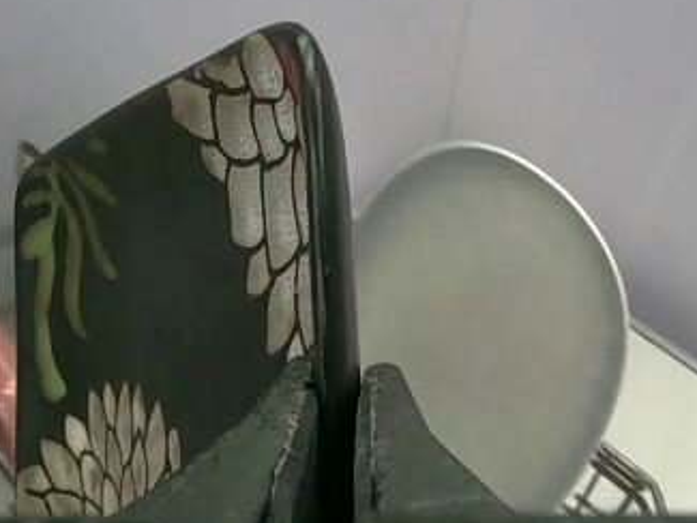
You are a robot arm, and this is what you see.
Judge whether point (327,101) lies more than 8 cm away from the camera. yes
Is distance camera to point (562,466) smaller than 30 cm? no
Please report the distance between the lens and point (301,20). roughly 68.7 cm
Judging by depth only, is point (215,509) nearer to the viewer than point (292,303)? yes
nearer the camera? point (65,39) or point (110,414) point (110,414)
